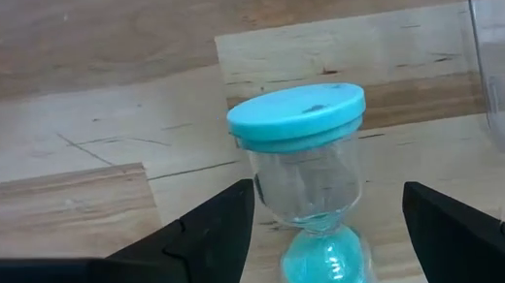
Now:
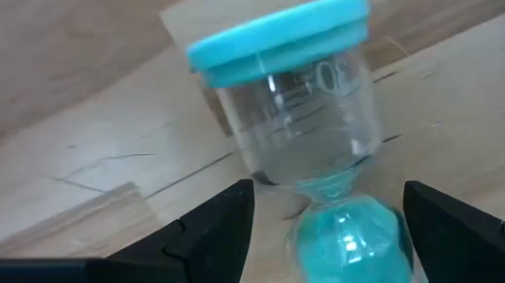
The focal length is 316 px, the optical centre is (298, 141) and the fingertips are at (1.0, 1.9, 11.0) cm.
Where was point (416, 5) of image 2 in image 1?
[409, 91]
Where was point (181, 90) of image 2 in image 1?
[210, 101]
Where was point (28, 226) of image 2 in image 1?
[27, 177]
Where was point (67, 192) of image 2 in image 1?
[76, 157]
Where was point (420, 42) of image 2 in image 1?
[405, 118]
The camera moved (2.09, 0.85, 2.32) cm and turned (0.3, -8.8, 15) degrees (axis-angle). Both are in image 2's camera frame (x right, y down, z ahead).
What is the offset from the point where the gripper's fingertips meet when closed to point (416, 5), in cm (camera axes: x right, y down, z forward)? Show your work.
Match in image 1: (409, 91)
Lens distortion: small
With the camera's turn undone = (409, 91) rotated by (-0.3, 8.8, -15) degrees = (448, 54)
Disparity in y = 54 - 5 = 49 px
Pixels from centre = 54 - 141 = -87 px
Depth = (focal length · move down - pixels from centre · move ahead) / disparity = (316 · 0.85 - (-87) · 2.32) / 49 = (268.6 - (-201.84)) / 49 = 470.44 / 49 = 9.6 cm
Right of the camera = (x - centre x) · depth / focal length = (416 - 298) · 9.6 / 316 = 3.6 cm
Down from the camera = (y - centre y) · depth / focal length = (5 - 141) · 9.6 / 316 = -4.1 cm
Offset = (right, down, depth) - fingertips = (3.6, -4.1, 9.6) - (1.0, 1.9, 11.0) = (2.6, -6.0, -1.4) cm
Between the fingers? no
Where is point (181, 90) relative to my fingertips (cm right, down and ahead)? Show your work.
Match in image 1: (210, 101)
Lens distortion: small
With the camera's turn undone = (210, 101) rotated by (-0.3, 8.8, -15) degrees = (253, 121)
Disparity in x = 253 - 181 = 72 px
Pixels from centre = 253 - 298 = -45 px
Depth = (focal length · move right - pixels from centre · move ahead) / disparity = (316 · 2.09 - (-45) · 2.32) / 72 = (660.44 - (-104.4)) / 72 = 764.84 / 72 = 10.6 cm
Right of the camera = (x - centre x) · depth / focal length = (181 - 298) · 10.6 / 316 = -3.9 cm
Down from the camera = (y - centre y) · depth / focal length = (90 - 141) · 10.6 / 316 = -1.7 cm
Offset = (right, down, depth) - fingertips = (-3.9, -1.7, 10.6) - (1.0, 1.9, 11.0) = (-4.9, -3.6, -0.4) cm
Between the fingers? no
